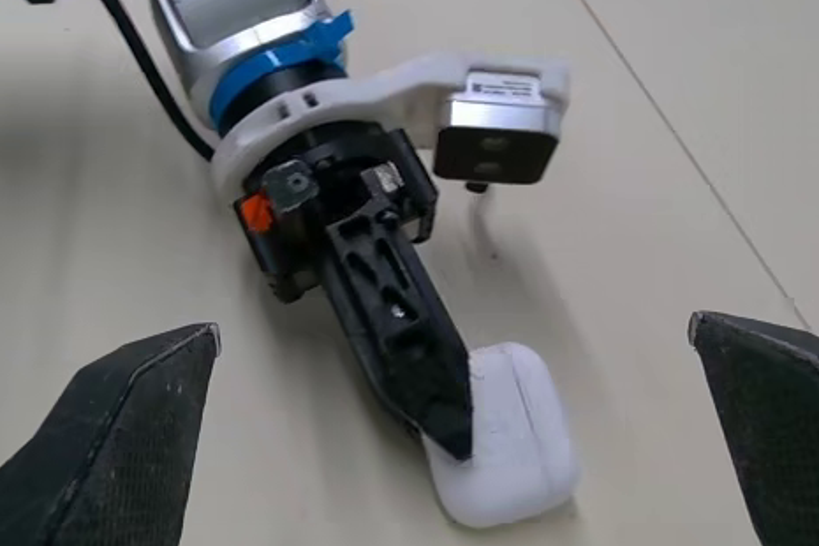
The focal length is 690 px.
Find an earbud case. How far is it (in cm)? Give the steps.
Pixel: (504, 455)
Endpoints: (474, 351), (518, 521)
Apparent size = √((518 − 474)² + (521 − 351)²) = 176 px
Physical size ≈ 5.4 cm
Distance = focal length × physical size ÷ apparent size = 690 × 5.4 ÷ 176 = 21.2 cm
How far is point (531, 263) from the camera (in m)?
0.302
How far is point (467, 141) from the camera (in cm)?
23.1
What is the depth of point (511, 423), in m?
0.215
